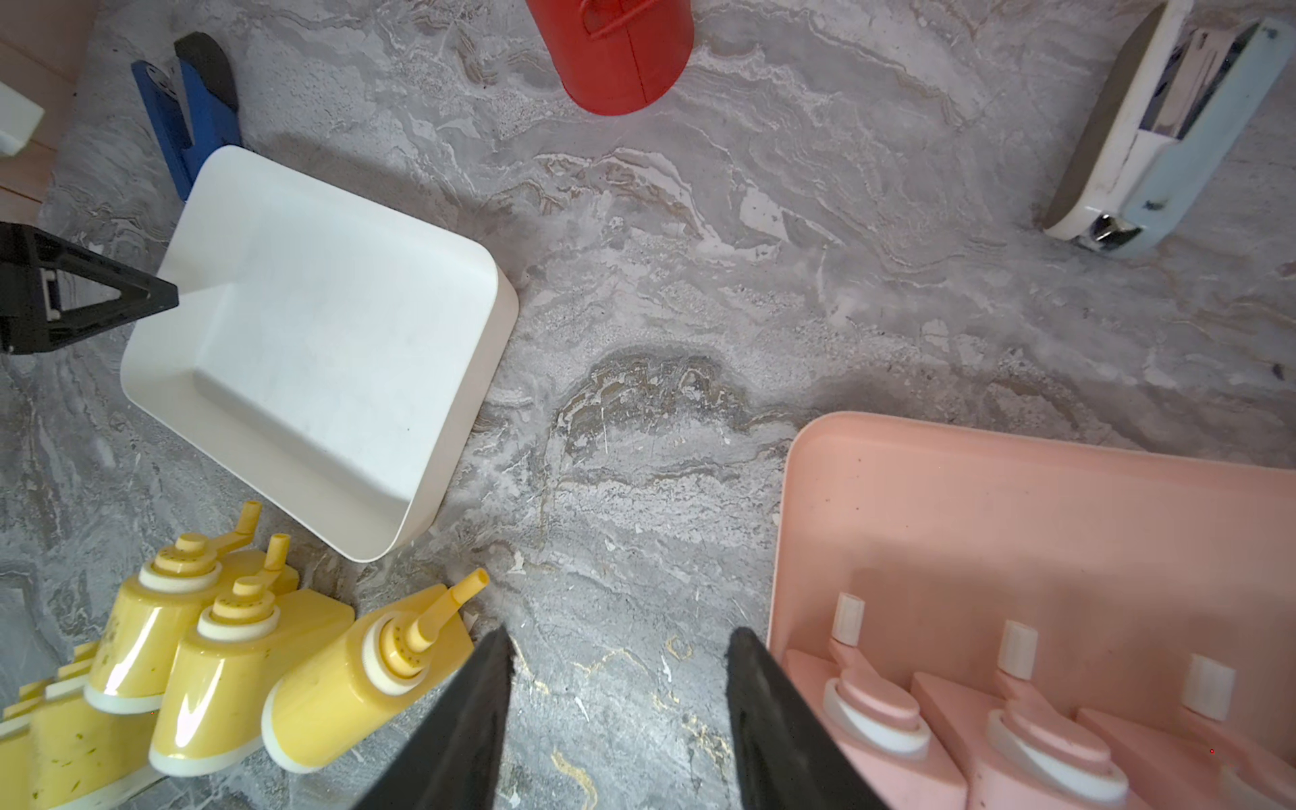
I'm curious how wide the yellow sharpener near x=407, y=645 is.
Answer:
0.045 meters
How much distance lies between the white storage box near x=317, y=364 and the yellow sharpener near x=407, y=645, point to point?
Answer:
0.214 meters
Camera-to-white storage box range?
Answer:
0.333 meters
